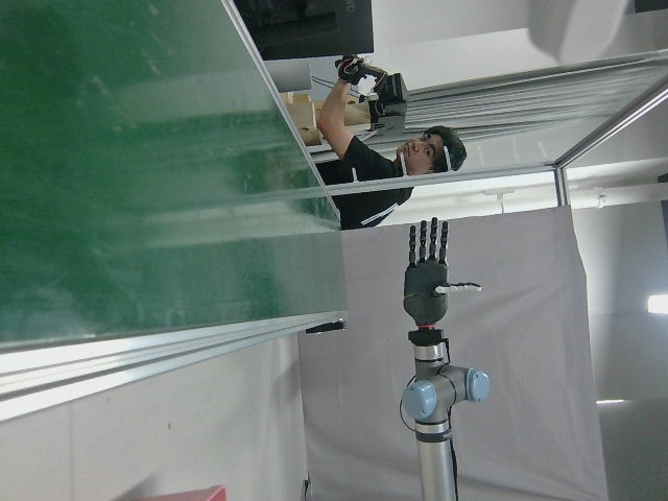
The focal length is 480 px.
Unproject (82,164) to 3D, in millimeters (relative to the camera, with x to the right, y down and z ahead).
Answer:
(-95, -32, 180)

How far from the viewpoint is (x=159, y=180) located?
244 millimetres

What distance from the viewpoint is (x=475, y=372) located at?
1.156 metres

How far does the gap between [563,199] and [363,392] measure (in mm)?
911

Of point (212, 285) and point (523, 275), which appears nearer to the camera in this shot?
point (212, 285)

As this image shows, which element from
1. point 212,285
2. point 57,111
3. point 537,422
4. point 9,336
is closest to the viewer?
point 9,336

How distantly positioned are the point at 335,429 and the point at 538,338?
70.8 centimetres

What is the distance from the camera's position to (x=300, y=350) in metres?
1.597

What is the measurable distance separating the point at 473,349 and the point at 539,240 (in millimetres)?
416

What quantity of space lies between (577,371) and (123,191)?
5.271 feet

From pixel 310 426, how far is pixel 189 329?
4.569 ft

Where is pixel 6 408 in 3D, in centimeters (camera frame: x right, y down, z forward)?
(-9.3, 4.5, 13.6)

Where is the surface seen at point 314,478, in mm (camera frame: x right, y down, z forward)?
(-68, 729, 1536)

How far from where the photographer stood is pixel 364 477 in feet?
4.983

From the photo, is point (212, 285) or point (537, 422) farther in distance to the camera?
point (537, 422)

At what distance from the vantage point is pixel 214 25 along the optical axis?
36.1cm

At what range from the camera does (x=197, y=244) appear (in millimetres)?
289

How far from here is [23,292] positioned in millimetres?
145

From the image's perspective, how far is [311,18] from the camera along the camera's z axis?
1.078 meters

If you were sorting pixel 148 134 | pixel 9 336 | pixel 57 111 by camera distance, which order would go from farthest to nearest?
pixel 148 134, pixel 57 111, pixel 9 336

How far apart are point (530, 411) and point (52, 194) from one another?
160.3 cm

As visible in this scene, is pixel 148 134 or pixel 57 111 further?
pixel 148 134

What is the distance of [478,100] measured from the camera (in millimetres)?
2709
